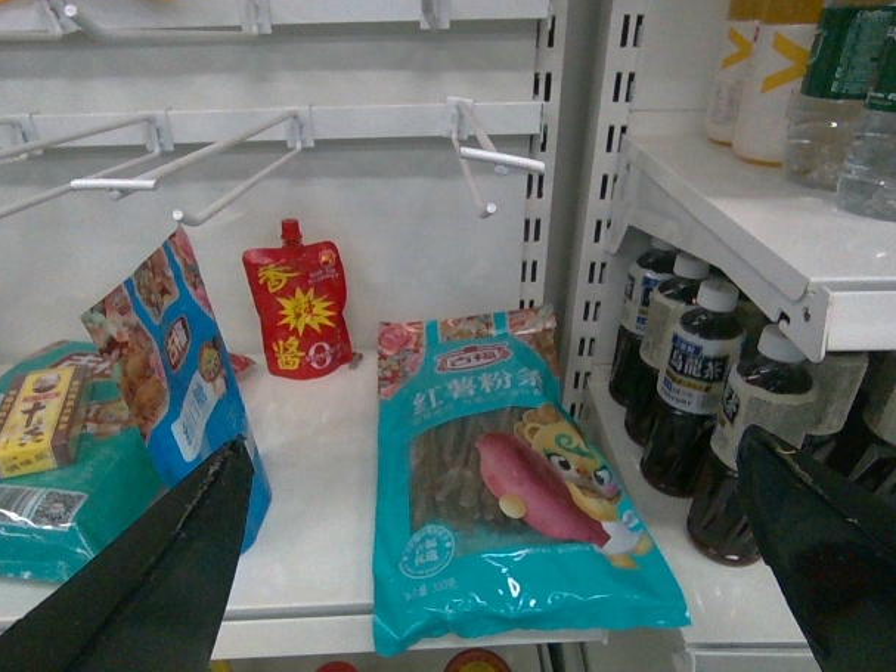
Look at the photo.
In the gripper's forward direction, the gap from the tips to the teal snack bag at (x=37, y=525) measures 20.7 cm.
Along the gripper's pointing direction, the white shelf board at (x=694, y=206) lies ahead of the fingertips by 33.2 cm.
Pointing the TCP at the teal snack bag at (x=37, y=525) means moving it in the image down.
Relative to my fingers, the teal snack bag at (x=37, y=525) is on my left.
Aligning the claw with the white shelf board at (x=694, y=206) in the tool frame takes 17.9 cm to the right and 6.7 cm down.
